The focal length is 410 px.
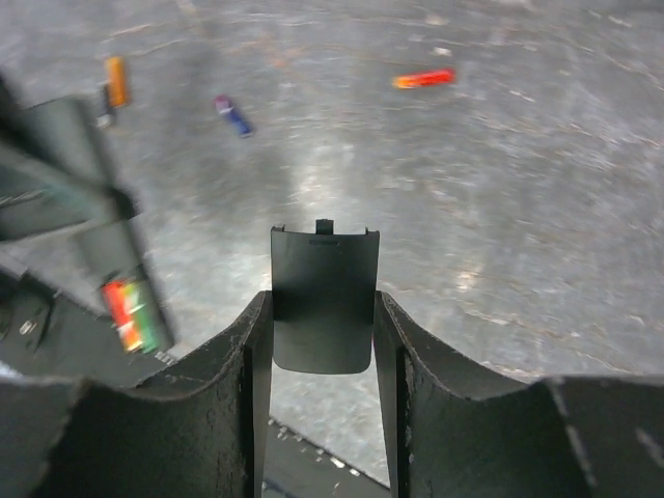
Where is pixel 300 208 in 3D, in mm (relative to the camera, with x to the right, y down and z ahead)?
(-26, -36, 355)

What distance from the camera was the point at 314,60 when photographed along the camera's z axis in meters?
0.34

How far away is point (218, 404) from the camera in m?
0.07

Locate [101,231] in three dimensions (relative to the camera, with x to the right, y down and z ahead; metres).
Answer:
(-0.127, -0.010, 0.223)

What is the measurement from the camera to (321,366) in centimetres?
15.7

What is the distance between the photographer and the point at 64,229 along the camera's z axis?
0.22 meters

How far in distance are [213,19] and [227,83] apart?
58mm

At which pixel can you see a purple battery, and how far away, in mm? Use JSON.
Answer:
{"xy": [233, 115], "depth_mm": 353}

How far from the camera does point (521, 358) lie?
1.054ft

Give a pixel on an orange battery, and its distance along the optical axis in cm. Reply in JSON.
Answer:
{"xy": [117, 82], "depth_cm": 38.2}

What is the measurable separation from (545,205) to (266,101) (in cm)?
24.4

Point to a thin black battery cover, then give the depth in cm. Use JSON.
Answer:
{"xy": [323, 281], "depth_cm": 14.4}

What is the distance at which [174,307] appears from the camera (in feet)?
1.31

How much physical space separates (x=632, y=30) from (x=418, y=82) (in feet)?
0.48

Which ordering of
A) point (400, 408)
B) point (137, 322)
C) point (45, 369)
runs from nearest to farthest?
point (400, 408) → point (137, 322) → point (45, 369)

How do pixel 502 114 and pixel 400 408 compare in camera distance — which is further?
pixel 502 114

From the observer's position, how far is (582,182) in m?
0.30

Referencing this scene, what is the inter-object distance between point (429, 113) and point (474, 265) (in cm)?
12.6

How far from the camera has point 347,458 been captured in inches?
14.48

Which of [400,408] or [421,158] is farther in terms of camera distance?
[421,158]
